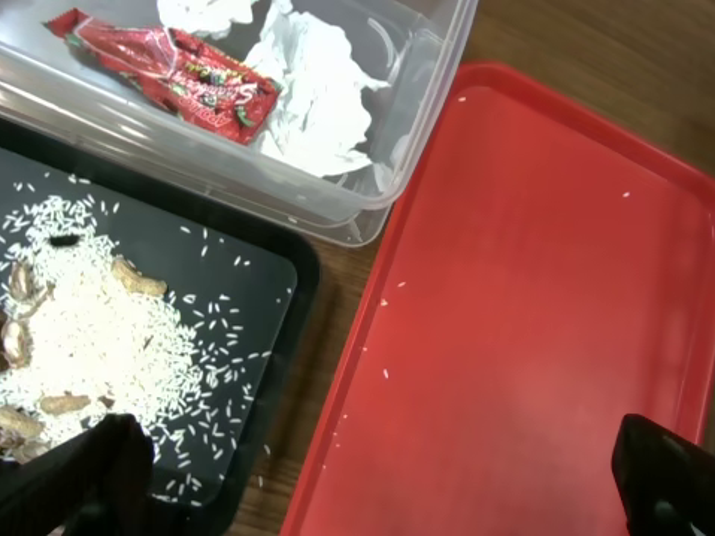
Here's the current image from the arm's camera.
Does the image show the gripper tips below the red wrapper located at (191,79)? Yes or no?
Yes.
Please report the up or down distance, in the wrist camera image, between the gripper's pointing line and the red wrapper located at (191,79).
Up 4.5 centimeters.
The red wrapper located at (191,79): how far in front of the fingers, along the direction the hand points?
About 25.2 centimeters.
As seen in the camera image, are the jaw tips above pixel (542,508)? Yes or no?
Yes.
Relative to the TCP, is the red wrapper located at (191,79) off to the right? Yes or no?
No.
